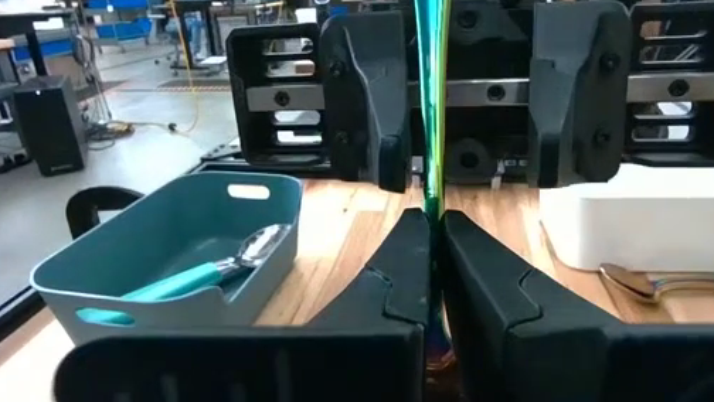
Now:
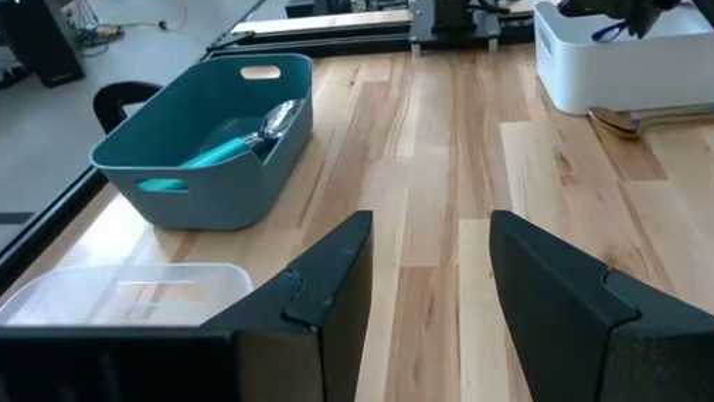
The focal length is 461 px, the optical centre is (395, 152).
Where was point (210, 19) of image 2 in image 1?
[219, 126]
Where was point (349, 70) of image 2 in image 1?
[344, 195]
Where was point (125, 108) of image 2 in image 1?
[100, 213]
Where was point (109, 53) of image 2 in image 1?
[114, 148]
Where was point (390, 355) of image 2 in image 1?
out of view
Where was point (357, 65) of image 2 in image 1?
[353, 191]
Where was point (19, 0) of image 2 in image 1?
[39, 92]
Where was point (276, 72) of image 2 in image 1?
[265, 193]
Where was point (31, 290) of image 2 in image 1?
out of view
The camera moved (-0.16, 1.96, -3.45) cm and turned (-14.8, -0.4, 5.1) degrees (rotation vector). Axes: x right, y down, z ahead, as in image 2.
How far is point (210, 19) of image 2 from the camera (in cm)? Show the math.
Same point in image 1: (219, 126)
Lens distortion: small
With the camera's turn undone = (219, 126) rotated by (14.8, 0.4, -5.1) degrees = (208, 19)
Parallax in x = 208 - 210 = -2 px, too small to triangulate
Estimated depth ~ 373.3 cm
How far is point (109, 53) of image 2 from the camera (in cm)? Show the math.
Same point in image 1: (114, 148)
Lens distortion: small
With the camera's turn undone = (114, 148) rotated by (14.8, 0.4, -5.1) degrees = (106, 52)
Parallax in x = 106 - 109 = -3 px, too small to triangulate
Estimated depth ~ 338.3 cm
